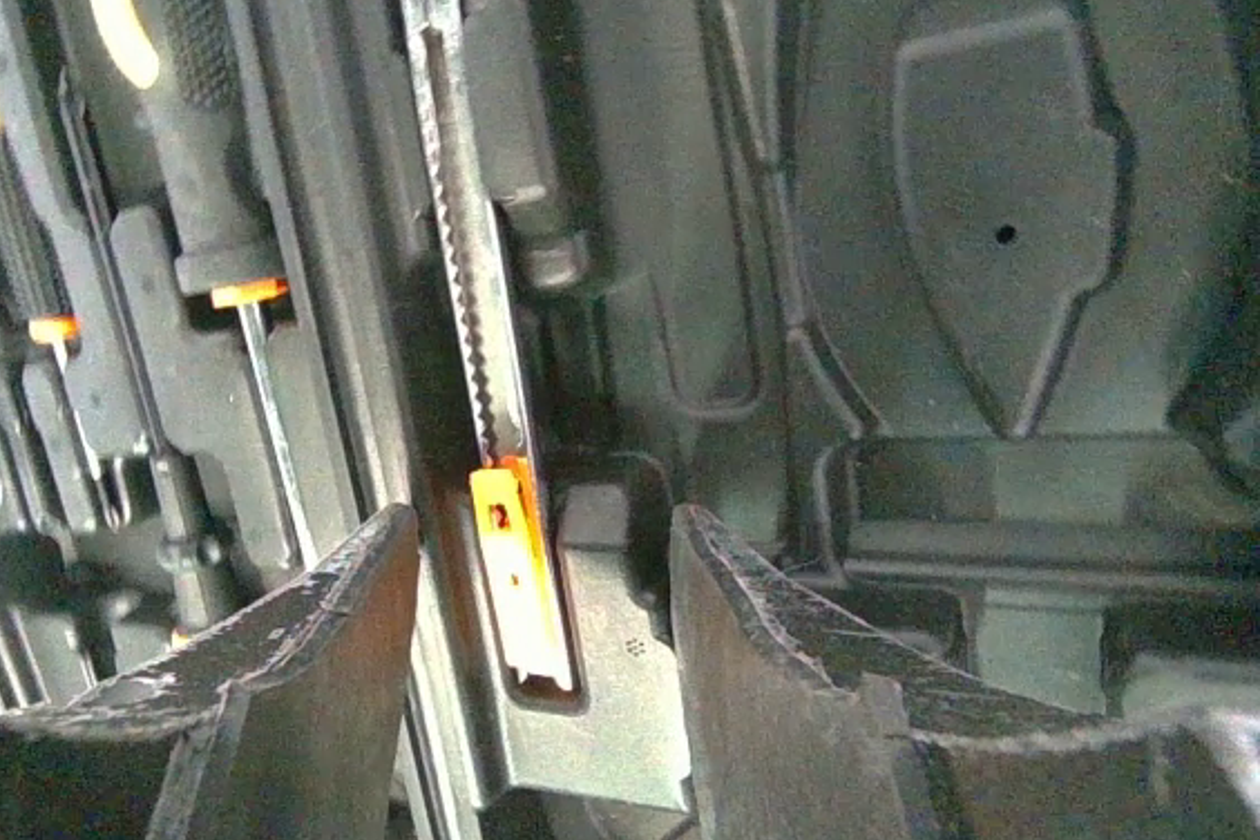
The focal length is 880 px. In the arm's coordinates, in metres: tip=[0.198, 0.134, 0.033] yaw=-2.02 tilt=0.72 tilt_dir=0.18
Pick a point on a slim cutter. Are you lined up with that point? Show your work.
Slim cutter: pixel (468, 287)
Where the gripper would land if it went straight down: (541, 518)
Error right in the picture ≈ -0.009 m
Error up in the picture ≈ 0.040 m
Picture right, in the arm's axes = (cos(yaw), sin(yaw)) = (cos(-2.02), sin(-2.02)) = (-0.434, -0.901)
Picture up, in the arm's axes = (-sin(yaw), cos(yaw)) = (0.901, -0.434)
Move = error right · picture right + error up · picture up = -0.009 · (-0.434, -0.901) + 0.040 · (0.901, -0.434) = (0.040, -0.009) m
Goal = tip + move = (0.198, 0.134) + (0.040, -0.009) = (0.238, 0.125) m
Distance to move = √(0.040² + (-0.009)²) = 0.041 m
Lined up (within 0.02 m)? 0.041 ≥ 0.02, so no
